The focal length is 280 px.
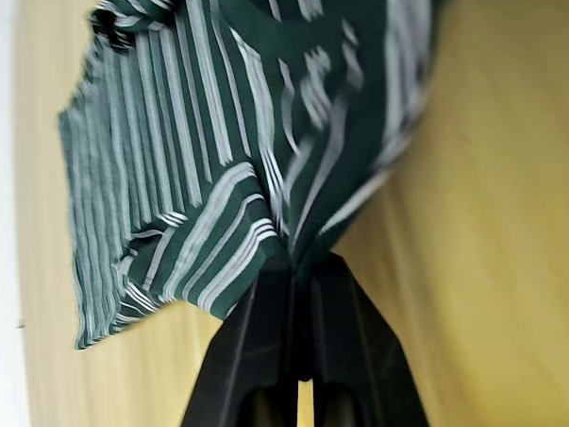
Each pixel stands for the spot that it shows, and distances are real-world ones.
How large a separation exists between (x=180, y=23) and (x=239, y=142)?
0.111m

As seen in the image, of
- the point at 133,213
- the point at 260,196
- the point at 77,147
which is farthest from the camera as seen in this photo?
the point at 77,147

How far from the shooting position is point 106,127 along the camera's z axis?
0.276 metres

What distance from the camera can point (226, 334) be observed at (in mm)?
61

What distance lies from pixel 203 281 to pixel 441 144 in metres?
0.136

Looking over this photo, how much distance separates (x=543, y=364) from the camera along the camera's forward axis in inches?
3.06

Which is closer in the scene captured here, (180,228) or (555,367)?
(555,367)

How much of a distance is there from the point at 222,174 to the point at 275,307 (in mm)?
114

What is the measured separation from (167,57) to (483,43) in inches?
7.67

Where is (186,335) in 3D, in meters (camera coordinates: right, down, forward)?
(-0.066, 0.082, 0.190)

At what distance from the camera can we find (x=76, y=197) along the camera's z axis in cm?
32.9

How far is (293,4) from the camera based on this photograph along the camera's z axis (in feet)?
0.423

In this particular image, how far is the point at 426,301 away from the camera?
99mm

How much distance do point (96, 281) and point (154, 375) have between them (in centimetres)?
11.5

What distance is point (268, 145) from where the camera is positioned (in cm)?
14.0

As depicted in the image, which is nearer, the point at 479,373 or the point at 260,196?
the point at 479,373

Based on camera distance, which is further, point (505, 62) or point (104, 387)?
point (104, 387)

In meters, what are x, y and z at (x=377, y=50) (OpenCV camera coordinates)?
(0.032, -0.055, 0.099)

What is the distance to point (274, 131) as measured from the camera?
13.6 centimetres

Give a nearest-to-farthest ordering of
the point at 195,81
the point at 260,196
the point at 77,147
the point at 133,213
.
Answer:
the point at 260,196, the point at 195,81, the point at 133,213, the point at 77,147

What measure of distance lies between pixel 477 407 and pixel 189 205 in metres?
0.171

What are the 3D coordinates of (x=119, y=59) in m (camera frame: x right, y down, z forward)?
(-0.140, -0.131, 0.255)

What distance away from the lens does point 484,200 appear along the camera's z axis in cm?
9.0
